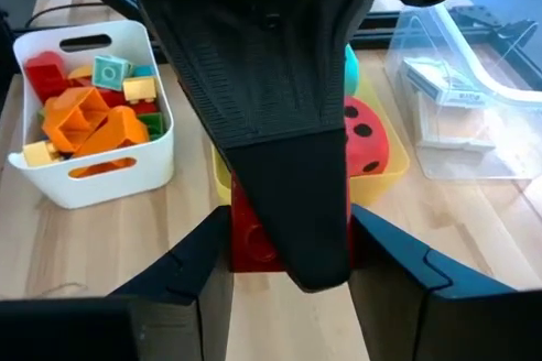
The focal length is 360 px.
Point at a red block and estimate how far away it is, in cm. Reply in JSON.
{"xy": [45, 74], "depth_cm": 38.3}
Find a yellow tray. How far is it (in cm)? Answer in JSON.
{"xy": [368, 186], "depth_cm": 34.7}
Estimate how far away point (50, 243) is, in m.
0.33
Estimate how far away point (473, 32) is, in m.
0.56
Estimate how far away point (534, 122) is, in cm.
34.4
